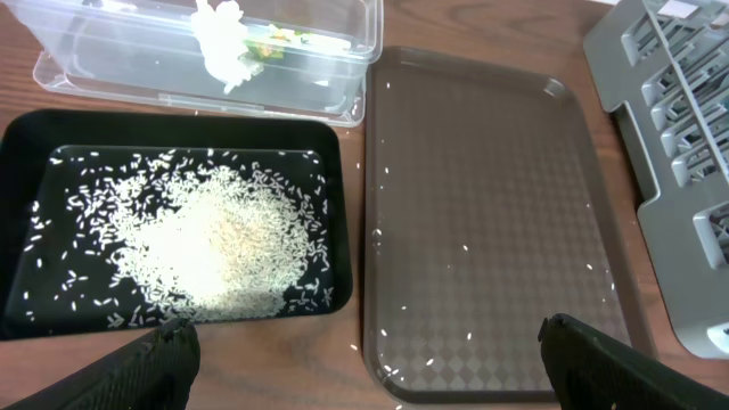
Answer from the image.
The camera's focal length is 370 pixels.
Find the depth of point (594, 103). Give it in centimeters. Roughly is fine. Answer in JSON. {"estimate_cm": 54}
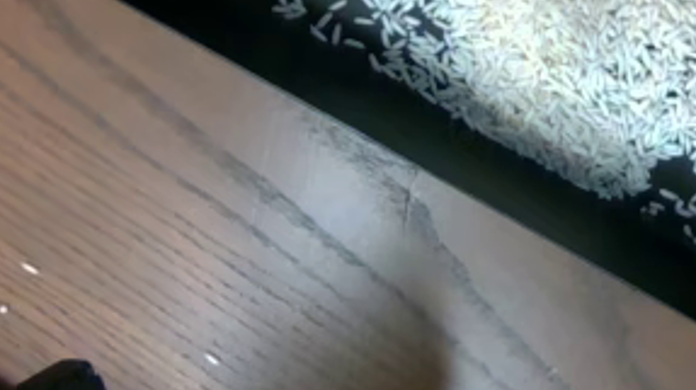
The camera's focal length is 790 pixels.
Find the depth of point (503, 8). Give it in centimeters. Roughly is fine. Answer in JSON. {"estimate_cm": 24}
